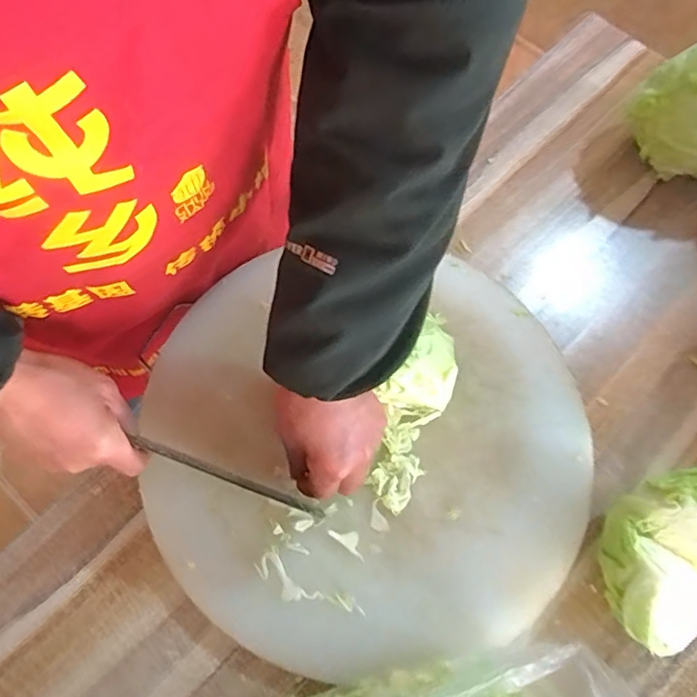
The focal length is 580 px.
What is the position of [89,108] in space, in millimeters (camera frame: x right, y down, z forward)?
(-106, -97, 226)

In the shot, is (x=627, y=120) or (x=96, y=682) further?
(x=627, y=120)

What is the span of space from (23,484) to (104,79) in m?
1.242

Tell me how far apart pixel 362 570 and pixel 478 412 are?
18.5 cm

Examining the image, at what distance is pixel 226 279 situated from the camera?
0.576 m

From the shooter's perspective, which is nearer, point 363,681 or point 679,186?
point 363,681

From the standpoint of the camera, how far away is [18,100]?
200 mm

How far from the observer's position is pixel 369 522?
1.675ft

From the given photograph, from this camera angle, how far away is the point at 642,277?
2.187 feet

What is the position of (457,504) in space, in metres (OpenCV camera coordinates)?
(0.098, 0.143, 0.537)

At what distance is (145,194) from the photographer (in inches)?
11.89

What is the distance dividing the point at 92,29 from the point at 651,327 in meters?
0.616

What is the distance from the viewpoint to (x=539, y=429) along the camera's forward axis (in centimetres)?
56.0

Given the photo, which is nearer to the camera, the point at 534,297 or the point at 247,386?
the point at 247,386

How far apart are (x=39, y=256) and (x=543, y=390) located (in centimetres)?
45.2

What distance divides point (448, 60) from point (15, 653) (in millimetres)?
567

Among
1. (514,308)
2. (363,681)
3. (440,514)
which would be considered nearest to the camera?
(363,681)

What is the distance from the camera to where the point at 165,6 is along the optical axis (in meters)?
0.207

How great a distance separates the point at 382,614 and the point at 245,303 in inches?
12.32

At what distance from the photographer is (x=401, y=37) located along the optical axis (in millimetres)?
279

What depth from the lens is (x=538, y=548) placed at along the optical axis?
522 mm

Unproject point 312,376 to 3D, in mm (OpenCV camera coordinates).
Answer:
(-26, 19, 394)

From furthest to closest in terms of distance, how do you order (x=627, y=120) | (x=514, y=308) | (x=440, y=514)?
1. (x=627, y=120)
2. (x=514, y=308)
3. (x=440, y=514)
